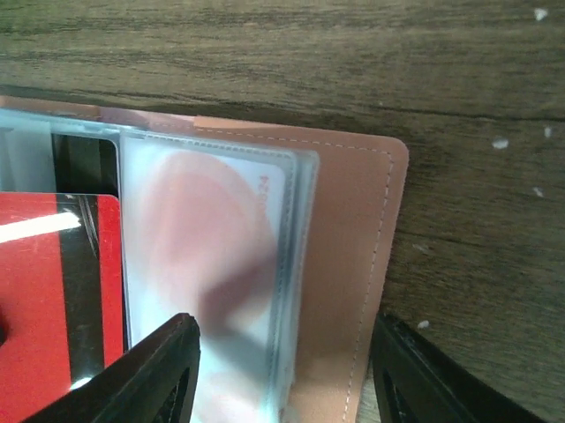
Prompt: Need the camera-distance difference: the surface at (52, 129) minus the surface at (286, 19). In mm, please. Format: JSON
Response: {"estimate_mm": 28}

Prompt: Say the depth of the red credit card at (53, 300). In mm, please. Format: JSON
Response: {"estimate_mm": 109}

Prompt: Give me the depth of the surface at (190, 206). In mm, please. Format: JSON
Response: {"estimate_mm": 98}

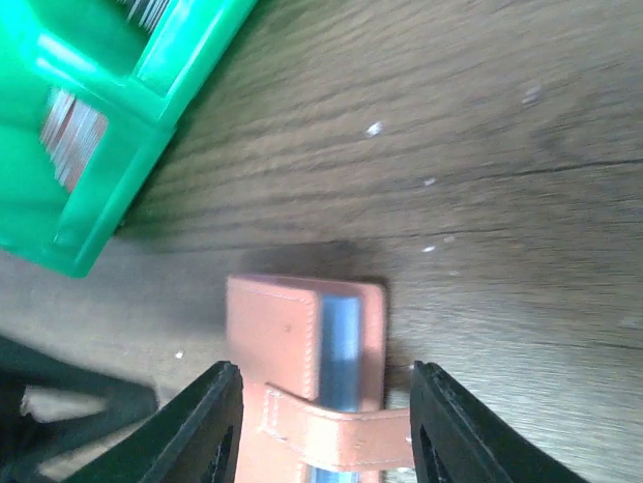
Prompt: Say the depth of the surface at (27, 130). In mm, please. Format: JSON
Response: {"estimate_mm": 302}

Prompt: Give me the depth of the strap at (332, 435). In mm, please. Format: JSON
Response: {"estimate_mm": 143}

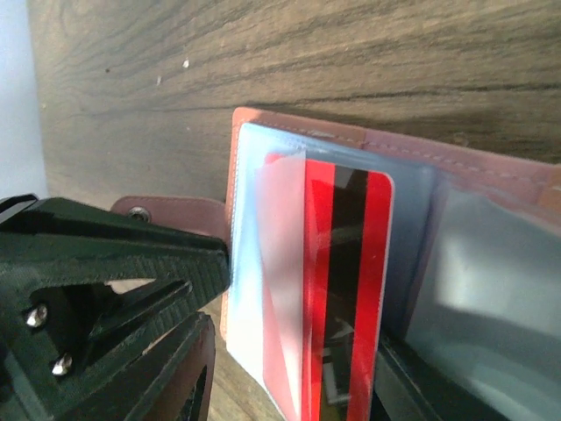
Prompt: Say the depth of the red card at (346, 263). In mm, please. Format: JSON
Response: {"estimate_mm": 80}

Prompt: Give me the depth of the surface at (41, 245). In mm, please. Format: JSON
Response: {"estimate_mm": 107}

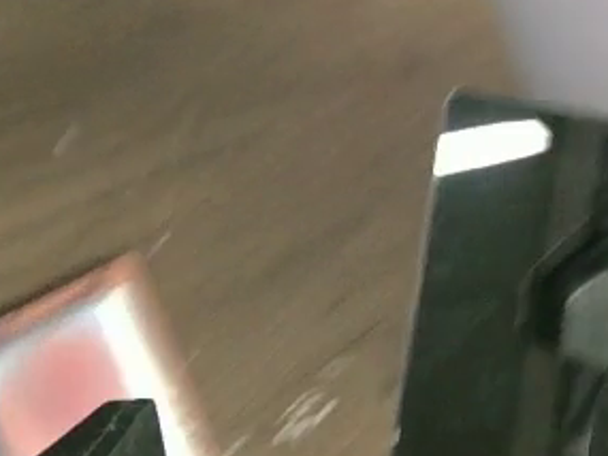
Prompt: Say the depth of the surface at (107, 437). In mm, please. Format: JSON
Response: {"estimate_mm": 87}

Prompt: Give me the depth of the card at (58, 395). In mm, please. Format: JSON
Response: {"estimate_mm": 302}

